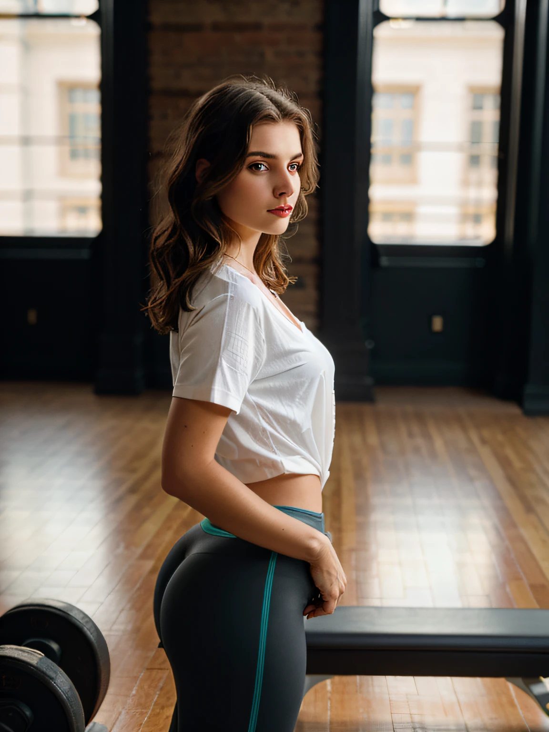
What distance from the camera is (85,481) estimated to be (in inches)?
153

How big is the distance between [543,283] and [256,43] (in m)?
2.65

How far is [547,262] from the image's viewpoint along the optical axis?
542 cm

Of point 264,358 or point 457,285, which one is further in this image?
point 457,285

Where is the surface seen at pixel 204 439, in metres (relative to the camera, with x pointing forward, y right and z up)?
(1.02, -0.09, -0.10)

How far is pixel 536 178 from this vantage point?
5418mm

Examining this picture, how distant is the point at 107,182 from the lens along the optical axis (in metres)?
5.87

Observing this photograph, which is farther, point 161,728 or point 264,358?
point 161,728

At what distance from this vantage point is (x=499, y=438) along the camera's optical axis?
4.72 m

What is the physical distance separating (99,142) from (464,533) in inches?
168

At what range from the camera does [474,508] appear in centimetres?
357

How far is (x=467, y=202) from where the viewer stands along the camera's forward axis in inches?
237

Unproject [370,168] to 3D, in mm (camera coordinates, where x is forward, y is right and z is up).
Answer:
(5988, 739, 1521)

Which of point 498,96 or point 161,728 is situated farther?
point 498,96

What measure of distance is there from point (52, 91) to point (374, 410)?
348cm

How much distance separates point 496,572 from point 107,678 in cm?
164

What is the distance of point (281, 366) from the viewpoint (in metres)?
1.10

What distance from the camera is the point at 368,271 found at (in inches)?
239

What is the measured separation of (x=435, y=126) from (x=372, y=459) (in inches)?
116

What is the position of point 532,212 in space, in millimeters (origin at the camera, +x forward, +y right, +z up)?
(5500, 1825, 1083)

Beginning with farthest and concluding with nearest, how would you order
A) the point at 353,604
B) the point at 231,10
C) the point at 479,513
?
the point at 231,10, the point at 479,513, the point at 353,604

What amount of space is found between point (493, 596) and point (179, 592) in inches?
74.7

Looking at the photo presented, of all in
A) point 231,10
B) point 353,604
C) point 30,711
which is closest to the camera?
point 30,711
